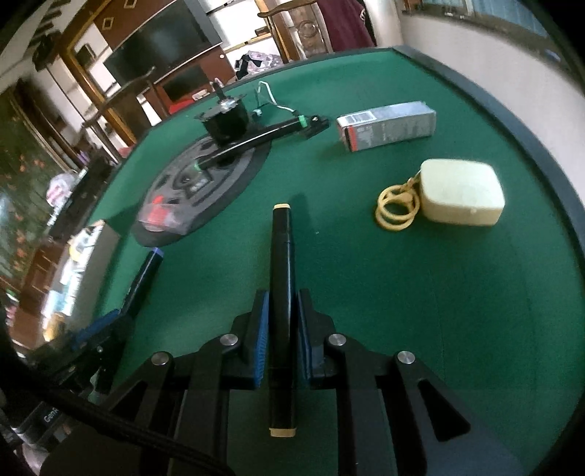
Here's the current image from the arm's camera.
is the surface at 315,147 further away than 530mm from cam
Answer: No.
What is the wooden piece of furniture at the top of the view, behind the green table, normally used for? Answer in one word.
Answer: Sitting
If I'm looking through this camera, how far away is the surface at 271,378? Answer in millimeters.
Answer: 95mm.
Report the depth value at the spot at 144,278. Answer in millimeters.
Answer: 185mm.
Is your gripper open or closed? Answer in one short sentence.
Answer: Your gripper looks closed, or nearly so, with its black fingers close together around the dark stick.
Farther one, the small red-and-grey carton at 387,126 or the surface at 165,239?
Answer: The surface at 165,239.
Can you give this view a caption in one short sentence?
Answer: A black robotic gripper reaches over a green tabletop scattered with a dark stick, a small carton and other odds and ends.
